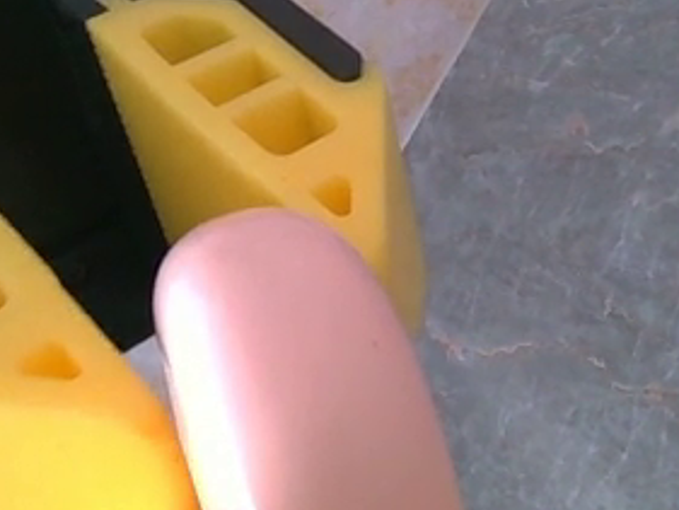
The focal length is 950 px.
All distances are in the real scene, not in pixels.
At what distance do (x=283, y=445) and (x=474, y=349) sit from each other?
486mm

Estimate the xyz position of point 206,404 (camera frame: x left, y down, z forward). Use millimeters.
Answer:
(11, 12, 76)

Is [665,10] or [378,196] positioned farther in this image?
[665,10]

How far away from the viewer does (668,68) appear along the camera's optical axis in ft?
1.625

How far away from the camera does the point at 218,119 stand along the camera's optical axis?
117mm

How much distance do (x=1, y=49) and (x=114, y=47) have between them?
29 mm

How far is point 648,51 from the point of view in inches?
20.22

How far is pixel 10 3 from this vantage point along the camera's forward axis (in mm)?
143

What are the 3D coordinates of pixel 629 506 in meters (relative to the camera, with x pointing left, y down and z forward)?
(-0.129, 0.112, 0.416)

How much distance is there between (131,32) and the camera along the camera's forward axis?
0.420ft

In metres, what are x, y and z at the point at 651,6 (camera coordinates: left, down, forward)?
(-0.177, -0.141, 0.525)

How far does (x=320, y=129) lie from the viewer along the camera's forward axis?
0.394 ft

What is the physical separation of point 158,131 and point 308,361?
58mm

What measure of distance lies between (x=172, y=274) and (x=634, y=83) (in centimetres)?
47.8

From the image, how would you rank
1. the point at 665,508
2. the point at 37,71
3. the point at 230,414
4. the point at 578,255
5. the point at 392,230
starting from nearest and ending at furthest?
1. the point at 230,414
2. the point at 392,230
3. the point at 37,71
4. the point at 665,508
5. the point at 578,255

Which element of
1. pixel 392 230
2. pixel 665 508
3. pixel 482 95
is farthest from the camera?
pixel 482 95

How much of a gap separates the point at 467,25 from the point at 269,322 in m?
0.734

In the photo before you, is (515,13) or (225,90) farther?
(515,13)

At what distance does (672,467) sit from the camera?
15.93 inches

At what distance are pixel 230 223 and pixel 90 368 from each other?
0.072 feet

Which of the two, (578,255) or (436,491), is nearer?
(436,491)

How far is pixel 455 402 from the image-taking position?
549 millimetres

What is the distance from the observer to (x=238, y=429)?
0.074 m
